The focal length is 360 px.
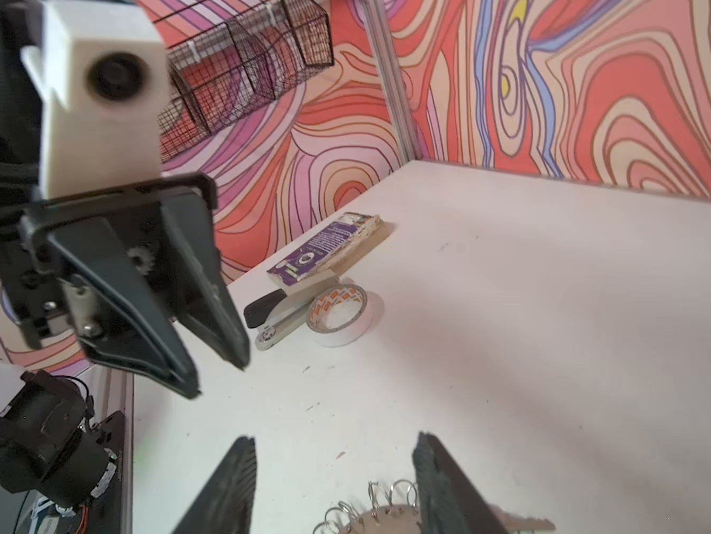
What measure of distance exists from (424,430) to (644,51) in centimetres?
49.1

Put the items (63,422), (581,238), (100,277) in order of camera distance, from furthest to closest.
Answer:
(581,238), (63,422), (100,277)

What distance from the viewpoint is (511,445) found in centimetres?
31.1

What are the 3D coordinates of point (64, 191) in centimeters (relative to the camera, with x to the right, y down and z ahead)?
(-13.1, -3.2, 14.9)

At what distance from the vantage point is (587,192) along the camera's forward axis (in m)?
0.533

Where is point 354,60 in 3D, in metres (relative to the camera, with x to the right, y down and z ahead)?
(-0.005, -0.421, 0.757)

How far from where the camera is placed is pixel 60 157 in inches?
5.41

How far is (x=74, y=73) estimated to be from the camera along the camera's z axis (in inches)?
4.31

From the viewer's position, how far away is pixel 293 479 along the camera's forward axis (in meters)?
0.350

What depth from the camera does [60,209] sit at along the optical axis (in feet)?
0.460

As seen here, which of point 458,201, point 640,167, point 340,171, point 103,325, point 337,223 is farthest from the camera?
point 340,171

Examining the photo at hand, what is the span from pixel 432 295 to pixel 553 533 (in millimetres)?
259

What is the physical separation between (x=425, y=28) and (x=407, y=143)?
237 millimetres

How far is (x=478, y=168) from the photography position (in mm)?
749

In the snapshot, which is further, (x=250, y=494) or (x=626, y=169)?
(x=626, y=169)

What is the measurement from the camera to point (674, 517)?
250mm

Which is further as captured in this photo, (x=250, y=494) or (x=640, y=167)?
(x=640, y=167)

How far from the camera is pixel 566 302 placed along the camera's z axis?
402mm

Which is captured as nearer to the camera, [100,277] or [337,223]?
[100,277]

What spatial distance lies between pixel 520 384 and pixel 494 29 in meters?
0.522

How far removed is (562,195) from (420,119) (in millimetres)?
385

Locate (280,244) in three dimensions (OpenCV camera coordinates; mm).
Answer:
(-172, -49, 791)

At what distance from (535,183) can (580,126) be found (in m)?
0.094
